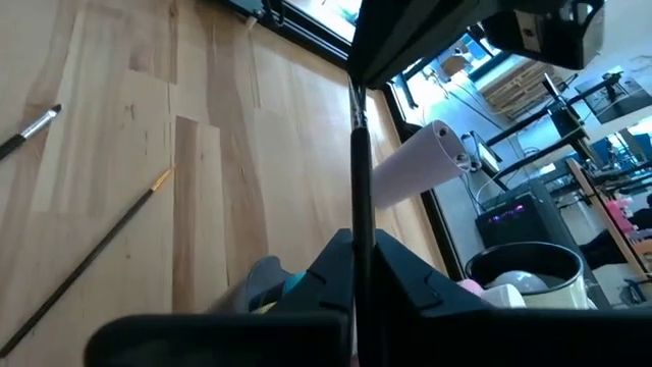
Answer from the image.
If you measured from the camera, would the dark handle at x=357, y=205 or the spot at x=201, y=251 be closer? The dark handle at x=357, y=205.
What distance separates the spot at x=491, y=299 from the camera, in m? 0.231 m.
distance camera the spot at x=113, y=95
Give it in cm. 28.2 cm.
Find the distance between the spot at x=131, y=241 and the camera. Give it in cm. 23.8 cm.
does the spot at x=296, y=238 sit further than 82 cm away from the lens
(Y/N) N.
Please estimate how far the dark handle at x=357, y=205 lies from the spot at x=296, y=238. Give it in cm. 25.7 cm.
